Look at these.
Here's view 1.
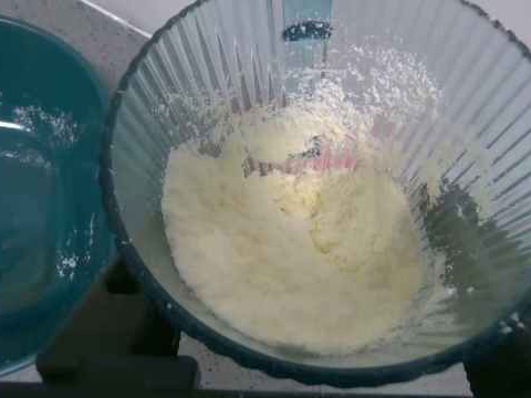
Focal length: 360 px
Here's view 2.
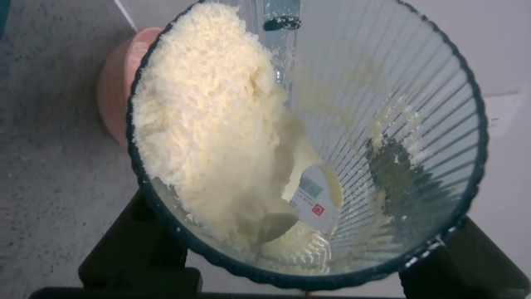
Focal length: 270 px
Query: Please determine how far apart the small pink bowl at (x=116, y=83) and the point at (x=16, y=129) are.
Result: About 8.3 centimetres apart.
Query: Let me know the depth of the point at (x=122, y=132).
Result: Estimated at 26.0 centimetres.
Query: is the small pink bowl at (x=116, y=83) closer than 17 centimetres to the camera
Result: no
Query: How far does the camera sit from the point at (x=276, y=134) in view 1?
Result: 12.1 centimetres or so.
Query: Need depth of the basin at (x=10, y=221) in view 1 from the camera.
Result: The camera is 26.1 centimetres from the basin at (x=10, y=221) in view 1.
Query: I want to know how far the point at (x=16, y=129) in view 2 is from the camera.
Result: Roughly 21.2 centimetres.
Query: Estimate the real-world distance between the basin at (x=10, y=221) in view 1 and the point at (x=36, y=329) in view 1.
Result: Looks like 8.1 centimetres.
